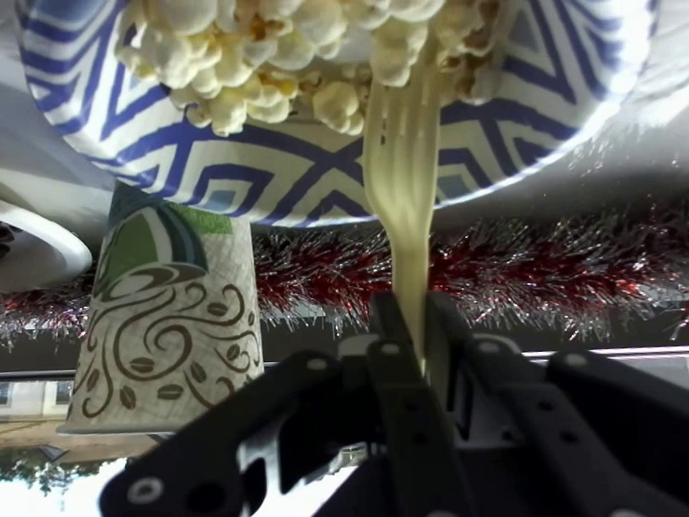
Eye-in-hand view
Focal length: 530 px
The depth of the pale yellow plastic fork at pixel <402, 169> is 16 cm.
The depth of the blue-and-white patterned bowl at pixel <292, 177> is 20 cm.
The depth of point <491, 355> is 13 cm.
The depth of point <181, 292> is 20 cm.
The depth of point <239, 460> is 9 cm.
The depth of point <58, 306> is 35 cm.
